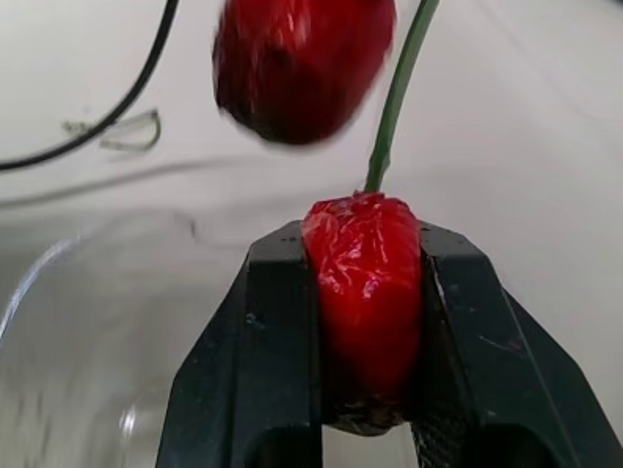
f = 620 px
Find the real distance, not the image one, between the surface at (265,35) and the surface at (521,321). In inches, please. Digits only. 1.8
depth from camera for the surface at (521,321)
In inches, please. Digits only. 2.7
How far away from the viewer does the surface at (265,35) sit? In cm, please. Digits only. 7.8
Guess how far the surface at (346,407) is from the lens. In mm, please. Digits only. 77
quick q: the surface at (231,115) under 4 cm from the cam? No.
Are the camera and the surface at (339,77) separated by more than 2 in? Yes.
